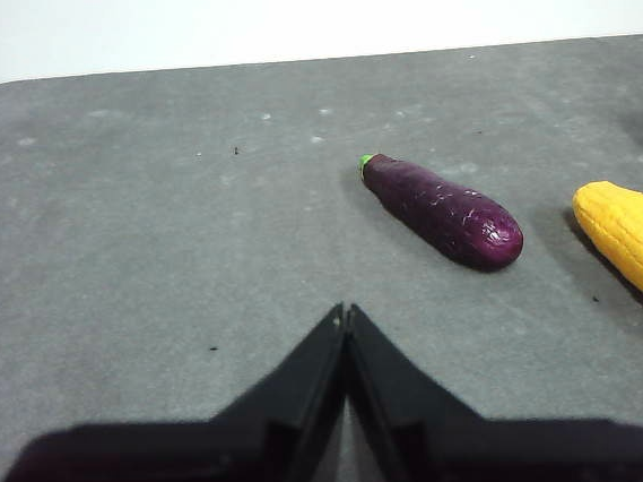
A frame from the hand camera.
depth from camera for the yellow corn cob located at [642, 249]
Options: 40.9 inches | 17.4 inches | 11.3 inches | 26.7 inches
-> 11.3 inches
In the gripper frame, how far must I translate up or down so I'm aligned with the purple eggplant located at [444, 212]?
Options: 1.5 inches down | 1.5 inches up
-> 1.5 inches down
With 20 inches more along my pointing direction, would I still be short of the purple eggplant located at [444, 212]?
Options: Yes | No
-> No
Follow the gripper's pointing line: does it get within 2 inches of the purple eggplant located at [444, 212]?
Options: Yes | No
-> No
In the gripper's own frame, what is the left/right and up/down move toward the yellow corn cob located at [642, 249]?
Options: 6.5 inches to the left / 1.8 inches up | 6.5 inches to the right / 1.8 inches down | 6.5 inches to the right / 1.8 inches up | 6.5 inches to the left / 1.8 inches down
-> 6.5 inches to the right / 1.8 inches down
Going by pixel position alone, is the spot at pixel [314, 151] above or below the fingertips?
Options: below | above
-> above
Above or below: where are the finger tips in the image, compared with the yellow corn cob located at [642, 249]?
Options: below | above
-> below
